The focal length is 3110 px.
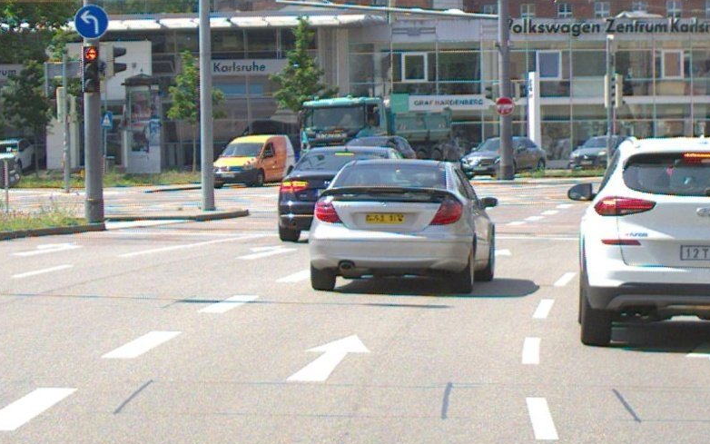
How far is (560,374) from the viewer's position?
69.6 feet

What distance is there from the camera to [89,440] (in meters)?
16.2

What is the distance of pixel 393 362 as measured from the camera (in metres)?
21.9

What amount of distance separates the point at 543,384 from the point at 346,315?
23.6 ft

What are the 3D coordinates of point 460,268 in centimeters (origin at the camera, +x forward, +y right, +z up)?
(3205, 109, -47)

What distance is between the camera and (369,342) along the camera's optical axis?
80.0 feet

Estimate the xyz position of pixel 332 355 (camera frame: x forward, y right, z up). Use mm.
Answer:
(22723, -165, -965)

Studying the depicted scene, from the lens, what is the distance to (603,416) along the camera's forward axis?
18.2 meters

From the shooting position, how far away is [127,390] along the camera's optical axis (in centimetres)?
1954

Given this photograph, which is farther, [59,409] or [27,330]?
[27,330]

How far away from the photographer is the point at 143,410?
59.8 ft

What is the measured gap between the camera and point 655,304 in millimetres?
23576

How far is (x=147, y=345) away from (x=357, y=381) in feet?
10.8

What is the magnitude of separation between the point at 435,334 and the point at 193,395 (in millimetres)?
6613

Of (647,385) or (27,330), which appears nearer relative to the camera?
(647,385)

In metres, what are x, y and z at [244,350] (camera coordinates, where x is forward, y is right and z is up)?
(23.35, -0.83, -0.96)

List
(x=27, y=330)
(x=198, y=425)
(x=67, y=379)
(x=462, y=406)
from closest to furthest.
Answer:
(x=198, y=425)
(x=462, y=406)
(x=67, y=379)
(x=27, y=330)

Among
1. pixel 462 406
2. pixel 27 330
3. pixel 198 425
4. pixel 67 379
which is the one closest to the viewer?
pixel 198 425

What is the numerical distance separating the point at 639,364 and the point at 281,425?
18.3 feet

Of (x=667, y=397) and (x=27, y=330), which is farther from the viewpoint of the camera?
(x=27, y=330)

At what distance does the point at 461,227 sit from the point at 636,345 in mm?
7247

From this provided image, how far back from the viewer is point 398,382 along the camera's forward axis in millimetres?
20607

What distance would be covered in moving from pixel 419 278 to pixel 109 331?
9.58 m
